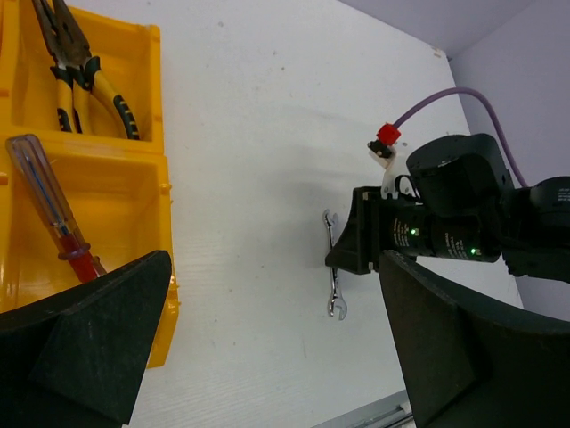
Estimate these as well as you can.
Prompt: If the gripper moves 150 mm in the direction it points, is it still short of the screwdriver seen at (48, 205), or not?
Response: No

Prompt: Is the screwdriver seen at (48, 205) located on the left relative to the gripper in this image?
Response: Yes

